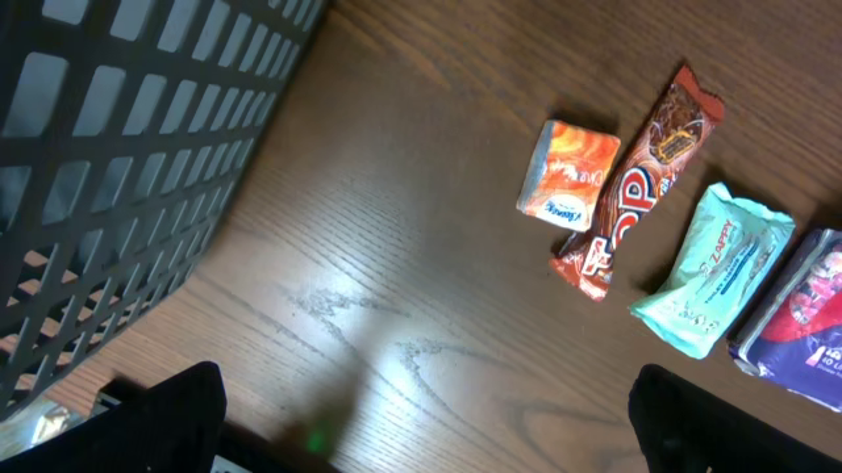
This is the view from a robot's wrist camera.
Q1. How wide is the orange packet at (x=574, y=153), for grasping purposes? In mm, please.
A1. My estimate is 55 millimetres.

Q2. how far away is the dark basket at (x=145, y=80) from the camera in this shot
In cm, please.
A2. 16 centimetres, roughly.

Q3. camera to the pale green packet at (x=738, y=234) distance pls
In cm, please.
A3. 31 centimetres.

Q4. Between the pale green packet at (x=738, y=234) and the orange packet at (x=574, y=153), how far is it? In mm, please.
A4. It's about 134 millimetres.

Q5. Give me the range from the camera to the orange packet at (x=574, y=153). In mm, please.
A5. I'd say 309 millimetres.

